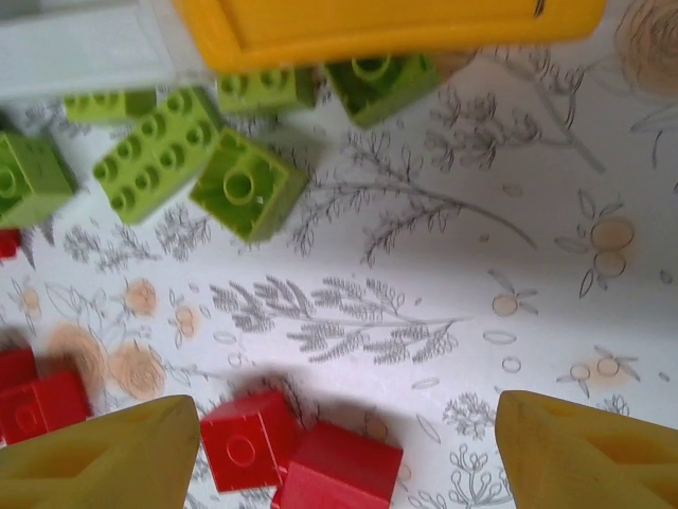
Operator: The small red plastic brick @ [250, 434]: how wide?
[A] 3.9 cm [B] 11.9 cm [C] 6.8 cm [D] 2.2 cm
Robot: [A]
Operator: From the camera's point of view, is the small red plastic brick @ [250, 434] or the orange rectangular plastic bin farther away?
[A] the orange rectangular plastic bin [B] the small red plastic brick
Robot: [B]
